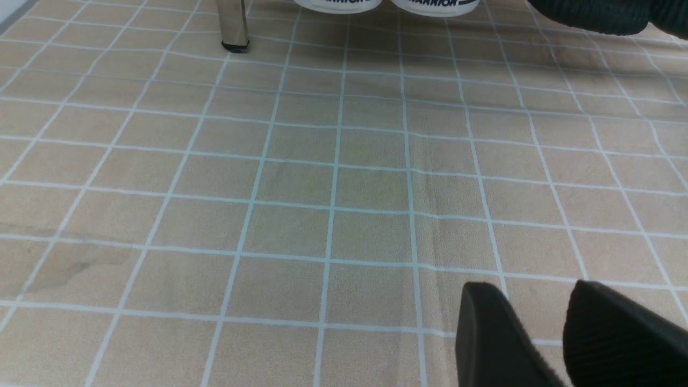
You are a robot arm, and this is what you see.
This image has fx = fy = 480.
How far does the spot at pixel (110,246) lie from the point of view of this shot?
0.257m

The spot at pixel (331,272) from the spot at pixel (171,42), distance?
0.264m

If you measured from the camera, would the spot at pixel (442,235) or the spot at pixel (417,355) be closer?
the spot at pixel (417,355)

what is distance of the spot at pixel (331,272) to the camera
0.255m

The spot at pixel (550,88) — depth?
0.403m

